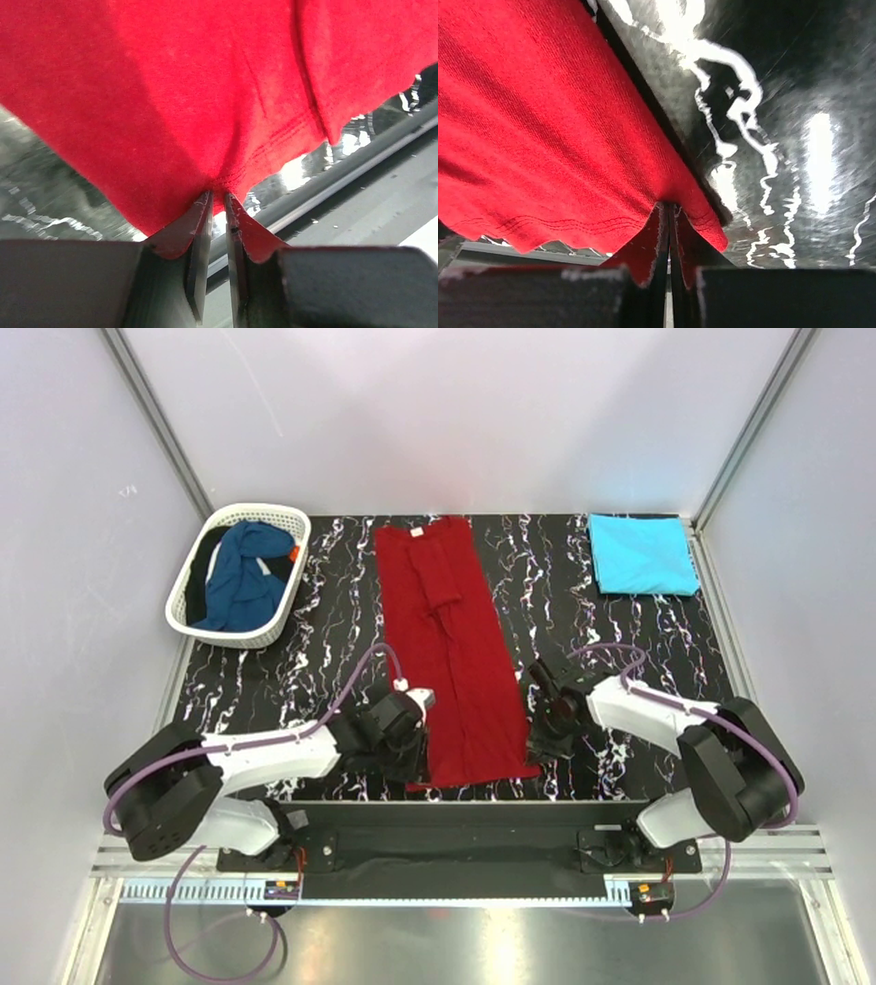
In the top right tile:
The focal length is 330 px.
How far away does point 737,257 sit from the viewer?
173 millimetres

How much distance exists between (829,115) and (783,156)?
0.072 ft

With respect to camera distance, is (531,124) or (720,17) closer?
(720,17)

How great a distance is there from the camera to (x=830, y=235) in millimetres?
135

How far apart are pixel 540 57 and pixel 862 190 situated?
0.377 feet

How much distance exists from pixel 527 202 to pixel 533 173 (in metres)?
0.028

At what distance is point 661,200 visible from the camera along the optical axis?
14.2cm

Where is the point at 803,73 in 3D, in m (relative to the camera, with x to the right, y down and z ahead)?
(0.039, -0.024, 0.086)

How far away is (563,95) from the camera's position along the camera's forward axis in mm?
111

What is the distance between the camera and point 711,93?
10.0 centimetres

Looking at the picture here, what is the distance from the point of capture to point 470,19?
0.100 metres

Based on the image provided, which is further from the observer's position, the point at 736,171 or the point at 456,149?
the point at 456,149

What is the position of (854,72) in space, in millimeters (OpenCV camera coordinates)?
(50, -23, 81)

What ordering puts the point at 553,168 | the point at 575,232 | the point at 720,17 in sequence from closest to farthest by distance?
the point at 720,17, the point at 553,168, the point at 575,232

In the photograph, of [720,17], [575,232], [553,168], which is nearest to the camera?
[720,17]

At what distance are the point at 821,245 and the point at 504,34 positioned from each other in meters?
0.147

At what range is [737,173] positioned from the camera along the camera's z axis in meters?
0.124

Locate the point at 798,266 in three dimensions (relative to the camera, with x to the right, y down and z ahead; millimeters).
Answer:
(71, 51, 162)

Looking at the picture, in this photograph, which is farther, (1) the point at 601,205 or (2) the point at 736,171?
(1) the point at 601,205

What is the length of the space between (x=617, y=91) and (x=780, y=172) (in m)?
0.063

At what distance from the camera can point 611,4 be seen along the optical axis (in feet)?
0.288

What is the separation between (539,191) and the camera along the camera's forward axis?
0.158 metres

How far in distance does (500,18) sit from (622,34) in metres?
0.035
